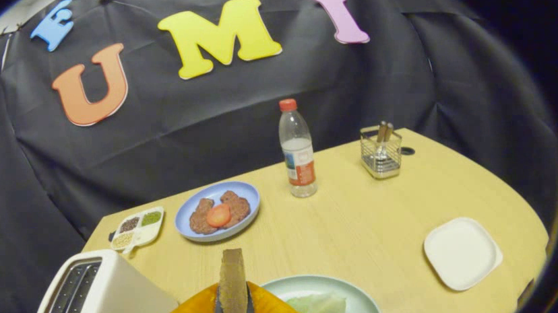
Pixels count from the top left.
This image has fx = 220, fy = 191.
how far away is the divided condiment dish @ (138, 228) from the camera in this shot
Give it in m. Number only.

0.445

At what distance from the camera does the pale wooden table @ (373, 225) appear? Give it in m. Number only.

0.352

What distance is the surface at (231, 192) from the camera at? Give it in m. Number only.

0.531

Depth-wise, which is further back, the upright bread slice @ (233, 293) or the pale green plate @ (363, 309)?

pale green plate

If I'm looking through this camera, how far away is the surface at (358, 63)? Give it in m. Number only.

0.767

